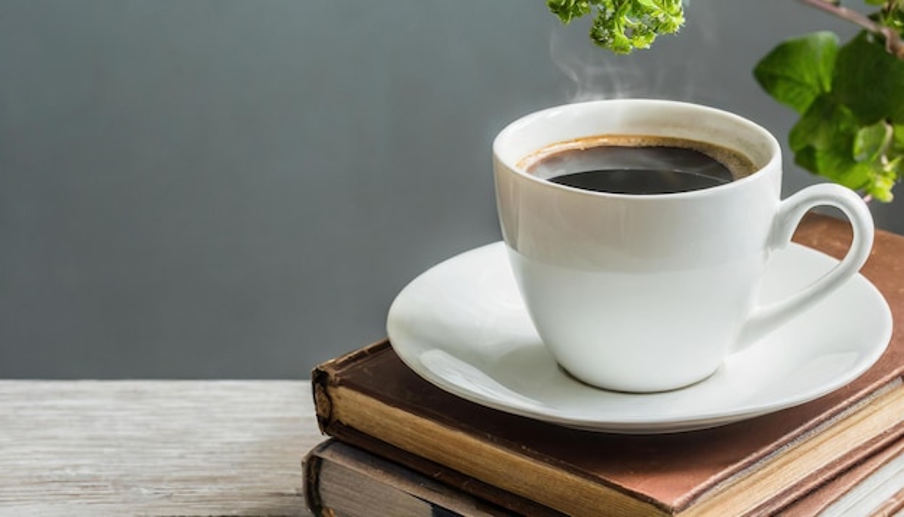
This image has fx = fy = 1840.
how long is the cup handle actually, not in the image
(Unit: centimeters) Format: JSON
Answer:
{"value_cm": 5.8}
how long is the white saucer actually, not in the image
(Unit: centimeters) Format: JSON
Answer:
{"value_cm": 14.8}
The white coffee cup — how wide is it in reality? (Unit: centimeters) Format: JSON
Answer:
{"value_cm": 8.4}
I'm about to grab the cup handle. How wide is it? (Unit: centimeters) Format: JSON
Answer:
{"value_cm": 2.7}
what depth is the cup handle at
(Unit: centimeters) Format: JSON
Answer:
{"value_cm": 54.8}
